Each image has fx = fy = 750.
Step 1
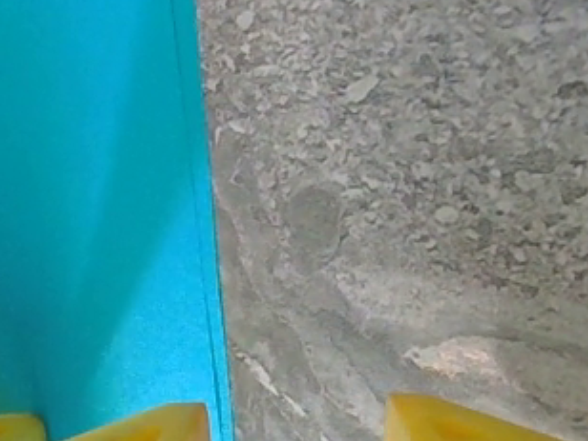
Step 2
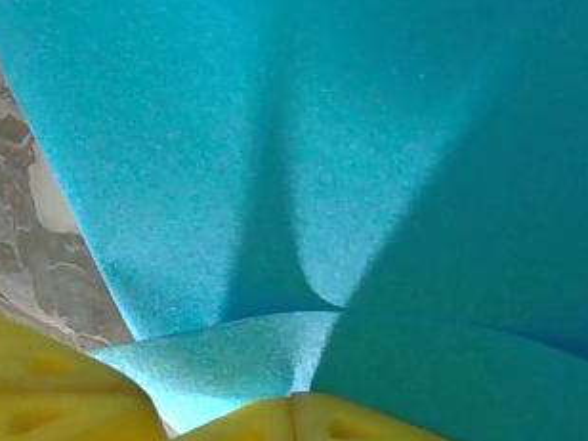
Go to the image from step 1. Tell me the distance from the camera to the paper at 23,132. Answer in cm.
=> 15.2 cm from the camera.
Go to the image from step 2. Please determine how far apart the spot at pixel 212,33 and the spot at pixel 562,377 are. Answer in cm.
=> Straight line: 4.6 cm.
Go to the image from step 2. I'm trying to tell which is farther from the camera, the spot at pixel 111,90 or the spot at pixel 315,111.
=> Looks like the spot at pixel 111,90.
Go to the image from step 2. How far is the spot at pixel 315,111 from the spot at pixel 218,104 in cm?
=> They're about 1.3 cm apart.
